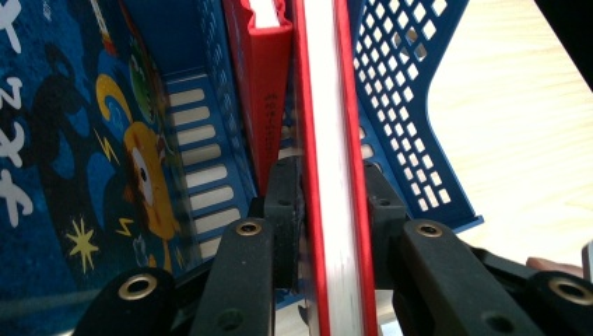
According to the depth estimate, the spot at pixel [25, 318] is 7.4 centimeters from the camera.
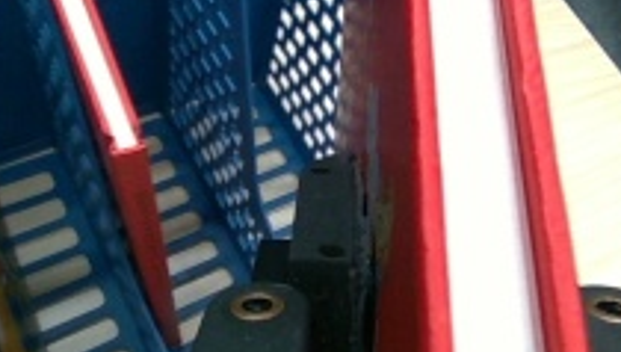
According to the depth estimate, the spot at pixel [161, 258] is 29.1 centimeters from the camera.
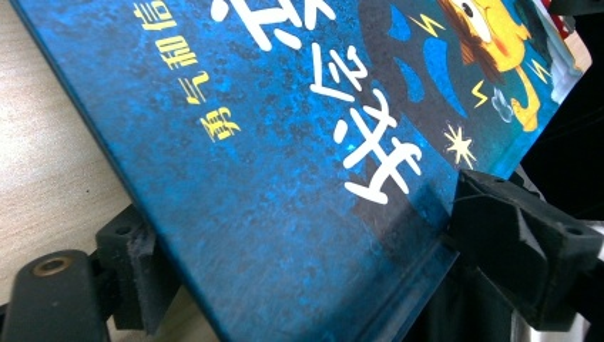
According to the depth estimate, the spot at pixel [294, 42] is 9.2 centimeters from the camera.
